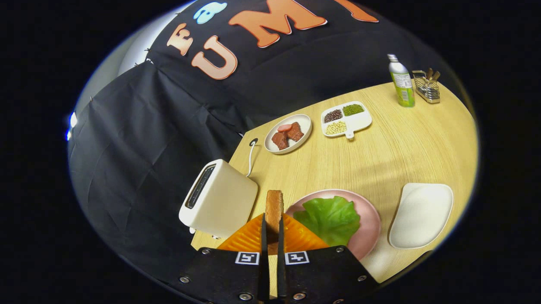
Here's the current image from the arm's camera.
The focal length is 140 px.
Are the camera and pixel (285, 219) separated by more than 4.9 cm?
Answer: yes
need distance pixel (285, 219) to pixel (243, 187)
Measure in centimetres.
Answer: 26.3 cm
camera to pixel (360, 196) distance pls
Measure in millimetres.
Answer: 201 mm
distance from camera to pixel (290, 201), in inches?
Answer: 13.0 in
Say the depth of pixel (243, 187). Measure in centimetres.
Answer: 36.6 cm
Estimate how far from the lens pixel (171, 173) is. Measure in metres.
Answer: 0.735 m
